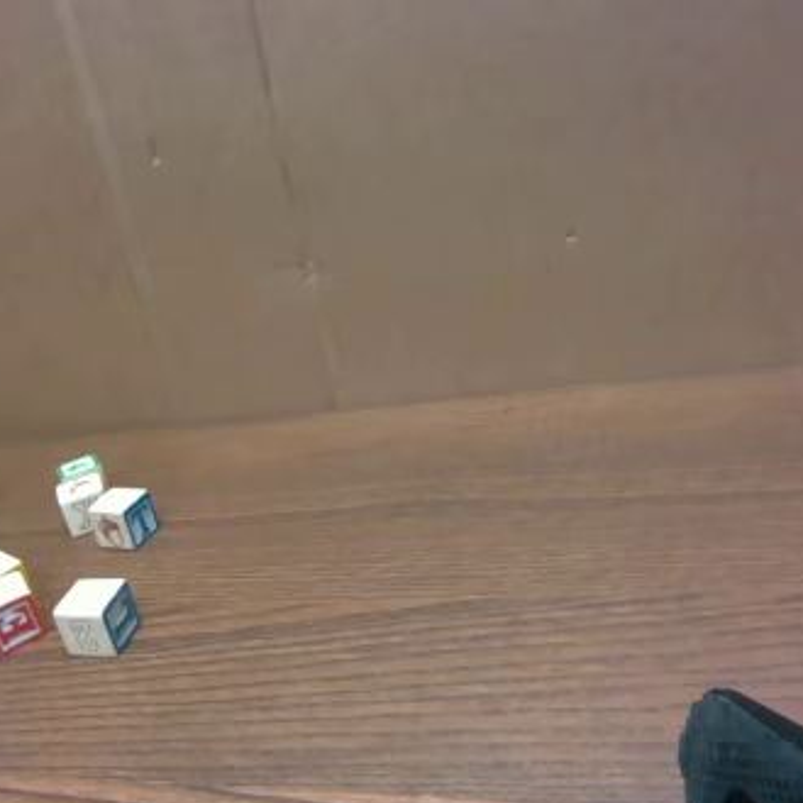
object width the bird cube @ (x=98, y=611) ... 44 mm.
